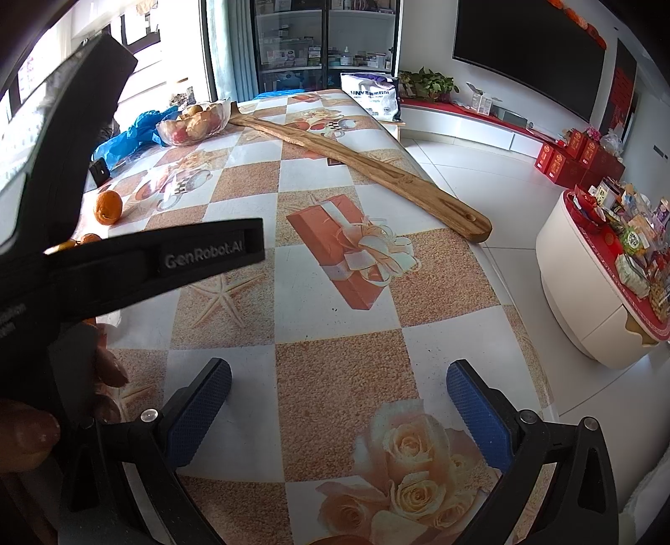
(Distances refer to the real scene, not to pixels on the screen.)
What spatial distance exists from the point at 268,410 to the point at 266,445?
0.64 inches

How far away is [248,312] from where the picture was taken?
0.433 feet

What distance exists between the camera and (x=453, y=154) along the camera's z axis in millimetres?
1494

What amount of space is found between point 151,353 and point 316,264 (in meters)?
0.11

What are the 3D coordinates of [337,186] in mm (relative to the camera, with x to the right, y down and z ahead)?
(0, -83, 203)

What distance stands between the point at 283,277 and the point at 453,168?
5.261 feet

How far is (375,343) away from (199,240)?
0.09 meters

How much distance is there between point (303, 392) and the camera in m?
0.11

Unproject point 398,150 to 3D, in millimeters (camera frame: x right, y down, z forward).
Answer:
(65, -146, 245)

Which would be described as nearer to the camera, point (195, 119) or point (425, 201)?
point (425, 201)

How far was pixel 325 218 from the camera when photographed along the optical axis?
7.01 inches

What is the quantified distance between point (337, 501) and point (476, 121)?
84.92 inches

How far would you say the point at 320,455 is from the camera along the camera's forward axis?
90 mm

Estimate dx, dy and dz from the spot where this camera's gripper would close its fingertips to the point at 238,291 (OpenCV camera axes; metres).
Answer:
(-0.058, -0.034, 0.011)

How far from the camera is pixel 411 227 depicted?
17.0 centimetres

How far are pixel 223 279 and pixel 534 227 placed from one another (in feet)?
4.89

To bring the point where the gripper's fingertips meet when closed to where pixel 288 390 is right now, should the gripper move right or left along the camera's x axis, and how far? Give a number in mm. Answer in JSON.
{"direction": "left", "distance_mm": 23}

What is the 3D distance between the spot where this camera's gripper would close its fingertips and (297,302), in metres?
0.04

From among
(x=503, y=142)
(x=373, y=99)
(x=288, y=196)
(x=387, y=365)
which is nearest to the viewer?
(x=387, y=365)

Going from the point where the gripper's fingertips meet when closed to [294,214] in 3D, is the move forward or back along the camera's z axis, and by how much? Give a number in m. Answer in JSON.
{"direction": "forward", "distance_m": 0.051}

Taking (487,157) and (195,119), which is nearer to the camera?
(195,119)

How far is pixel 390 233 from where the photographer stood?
0.17 metres

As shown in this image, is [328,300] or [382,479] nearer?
[382,479]

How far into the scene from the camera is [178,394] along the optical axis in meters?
0.07

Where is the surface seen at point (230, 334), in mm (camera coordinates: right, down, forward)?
(-56, 25, 124)

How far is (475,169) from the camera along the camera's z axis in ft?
4.58

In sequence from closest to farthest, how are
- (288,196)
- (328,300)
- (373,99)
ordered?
(328,300) → (288,196) → (373,99)
